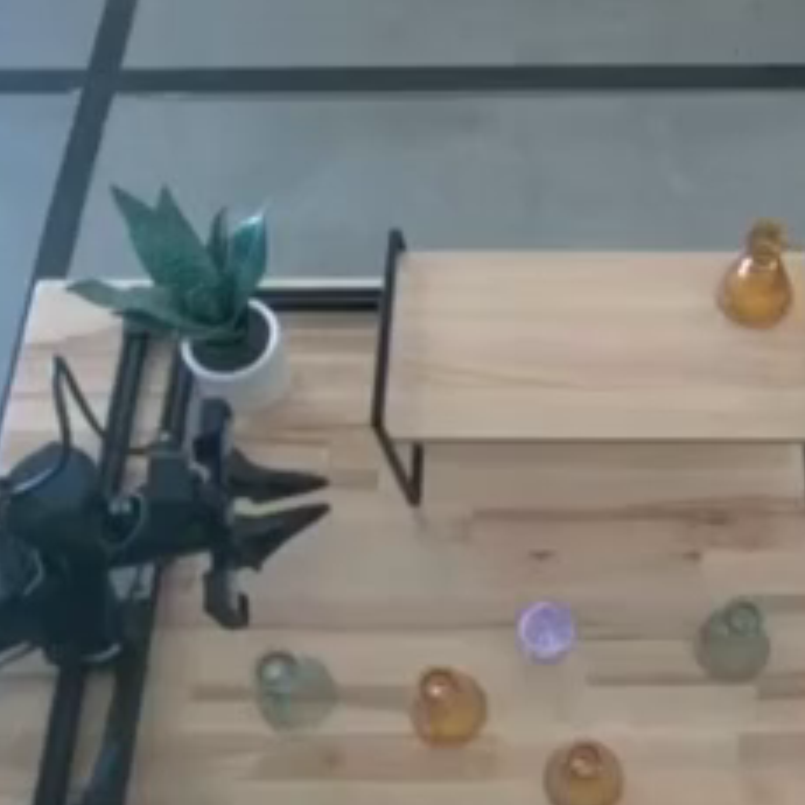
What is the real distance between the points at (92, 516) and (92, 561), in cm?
6.5
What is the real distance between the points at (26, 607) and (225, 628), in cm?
15.3
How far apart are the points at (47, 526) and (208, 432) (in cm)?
14.5
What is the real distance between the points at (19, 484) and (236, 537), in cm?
15.7
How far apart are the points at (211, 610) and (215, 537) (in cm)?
6.1
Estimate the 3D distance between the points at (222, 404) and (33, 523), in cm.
17.5
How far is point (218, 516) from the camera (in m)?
0.884
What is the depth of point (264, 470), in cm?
89.9
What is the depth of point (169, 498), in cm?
81.9
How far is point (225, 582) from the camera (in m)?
0.840
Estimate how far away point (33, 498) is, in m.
0.801
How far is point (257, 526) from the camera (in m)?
0.875
